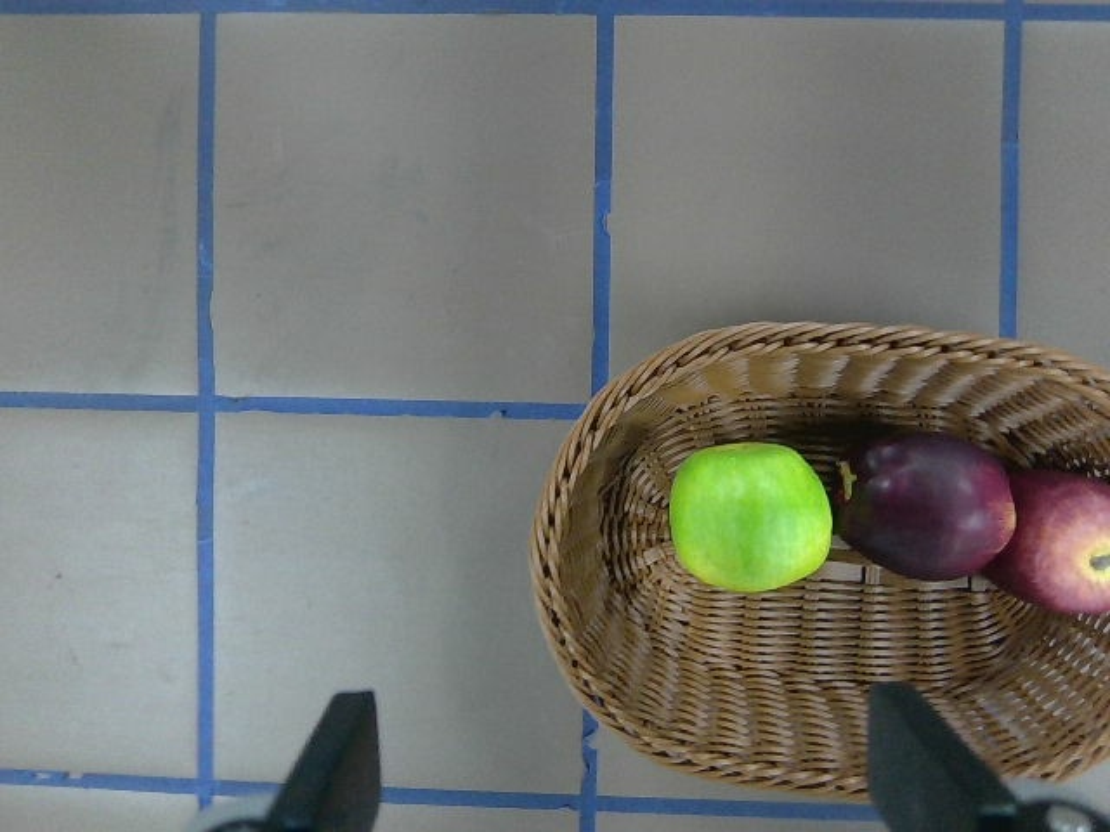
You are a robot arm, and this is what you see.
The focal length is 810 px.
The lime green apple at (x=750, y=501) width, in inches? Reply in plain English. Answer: The physical width of the lime green apple at (x=750, y=501) comes out to 3.1 in.
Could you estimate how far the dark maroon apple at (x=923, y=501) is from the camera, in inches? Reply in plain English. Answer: The camera sees the dark maroon apple at (x=923, y=501) at a depth of 15.4 in.
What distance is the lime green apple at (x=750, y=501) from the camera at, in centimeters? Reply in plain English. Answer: The camera sees the lime green apple at (x=750, y=501) at a depth of 38.9 cm.
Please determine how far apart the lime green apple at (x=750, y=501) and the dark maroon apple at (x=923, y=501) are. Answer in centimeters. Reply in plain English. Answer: Measured in 3D, the distance from the lime green apple at (x=750, y=501) to the dark maroon apple at (x=923, y=501) is 8.5 cm.
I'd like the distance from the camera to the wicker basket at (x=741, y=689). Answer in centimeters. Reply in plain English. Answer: The camera sees the wicker basket at (x=741, y=689) at a depth of 45.7 cm.
